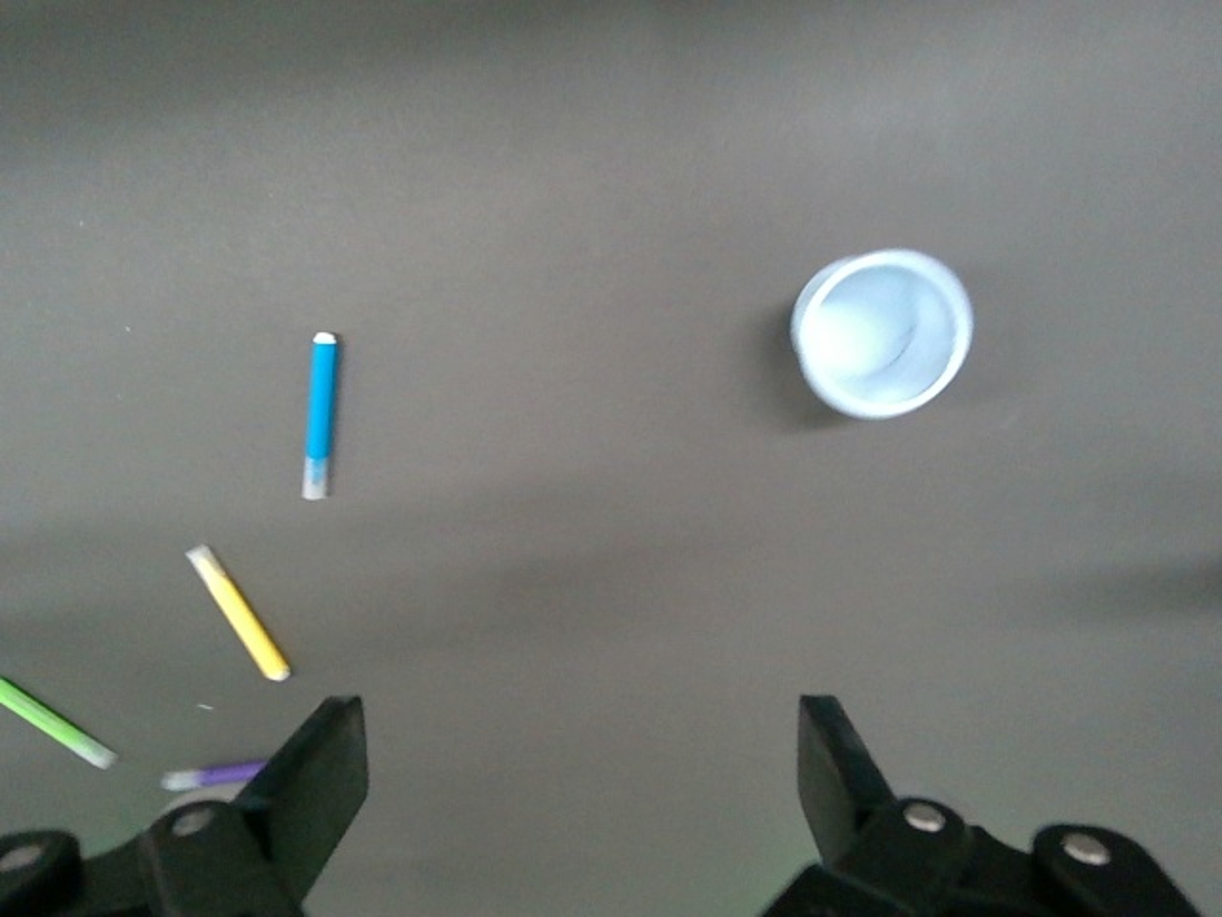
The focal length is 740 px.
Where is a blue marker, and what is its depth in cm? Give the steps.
Location: (319, 409)
Edges: (314, 500), (325, 334)
Span in pixels = √((325 - 314)² + (500 - 334)²) = 166 px
True span ≈ 13.5 cm
Distance = focal length × true span / span in pixels = 740 × 13.5 / 166 = 60.2 cm
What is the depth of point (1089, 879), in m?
0.089
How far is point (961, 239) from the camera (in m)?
0.480
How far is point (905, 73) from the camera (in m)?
0.458
